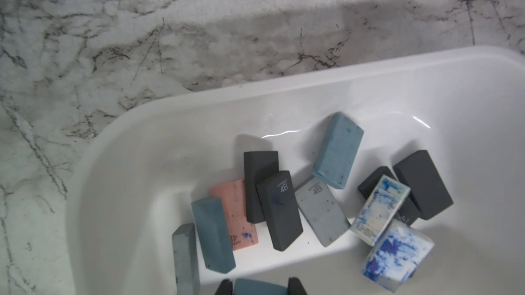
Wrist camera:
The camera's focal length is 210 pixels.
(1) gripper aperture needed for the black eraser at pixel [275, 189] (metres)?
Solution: 0.022
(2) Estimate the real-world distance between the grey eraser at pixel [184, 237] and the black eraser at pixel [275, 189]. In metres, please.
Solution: 0.061
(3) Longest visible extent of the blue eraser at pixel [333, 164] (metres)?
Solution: 0.044
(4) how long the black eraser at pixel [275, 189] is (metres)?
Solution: 0.043
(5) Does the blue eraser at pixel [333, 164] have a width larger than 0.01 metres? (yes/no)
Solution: Yes
